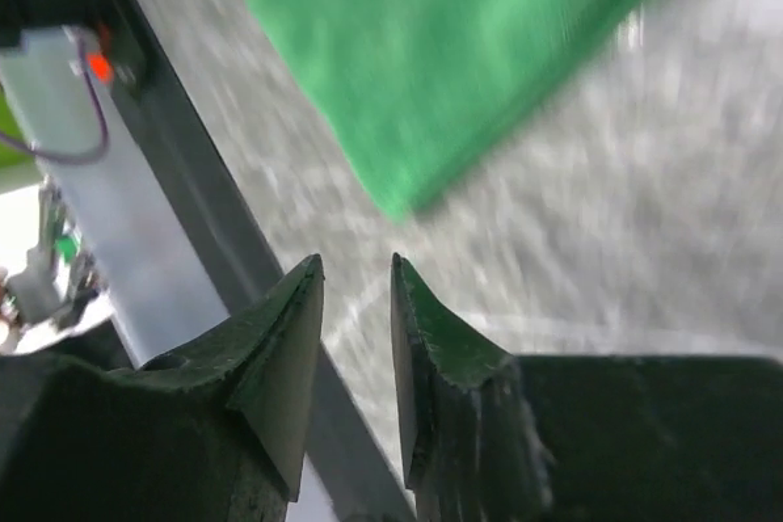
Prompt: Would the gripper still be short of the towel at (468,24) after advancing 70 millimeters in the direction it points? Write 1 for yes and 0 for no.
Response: 1

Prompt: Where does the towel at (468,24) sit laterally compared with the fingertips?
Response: The horizontal offset in the image from the tool tip to the towel at (468,24) is 0.042 meters right.

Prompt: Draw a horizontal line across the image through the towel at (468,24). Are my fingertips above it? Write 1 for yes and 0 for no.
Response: 0.

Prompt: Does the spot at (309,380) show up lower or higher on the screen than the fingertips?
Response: In the picture, the spot at (309,380) appears lower than the fingertips.

